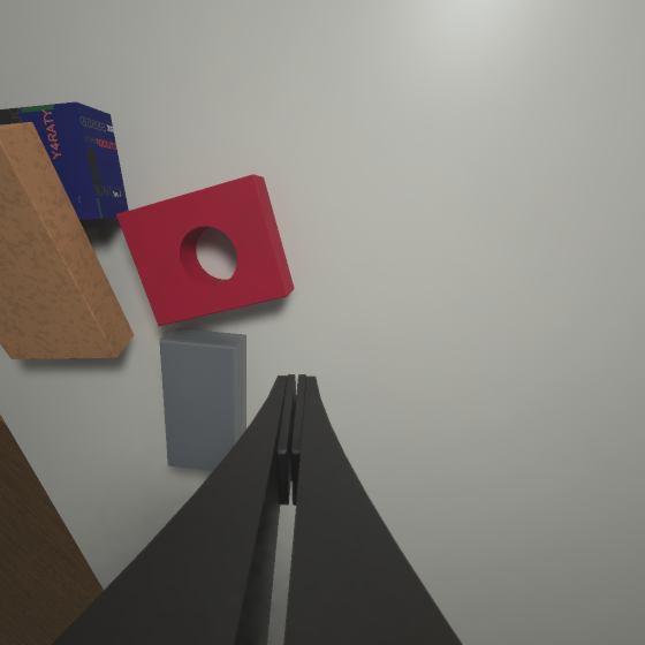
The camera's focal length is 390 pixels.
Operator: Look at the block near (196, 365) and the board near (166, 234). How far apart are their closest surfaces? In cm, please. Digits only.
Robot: 0.6
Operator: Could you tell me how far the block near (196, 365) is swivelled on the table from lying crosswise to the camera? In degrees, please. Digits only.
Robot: 87
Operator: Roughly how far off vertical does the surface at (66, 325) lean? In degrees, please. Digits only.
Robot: 70
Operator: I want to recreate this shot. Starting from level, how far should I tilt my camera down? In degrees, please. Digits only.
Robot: 72
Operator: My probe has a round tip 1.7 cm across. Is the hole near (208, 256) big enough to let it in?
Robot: yes
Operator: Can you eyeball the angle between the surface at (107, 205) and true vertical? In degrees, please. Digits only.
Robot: 0
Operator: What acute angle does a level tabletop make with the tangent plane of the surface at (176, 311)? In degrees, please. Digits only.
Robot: 0
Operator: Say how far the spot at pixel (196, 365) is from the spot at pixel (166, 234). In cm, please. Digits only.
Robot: 6.3
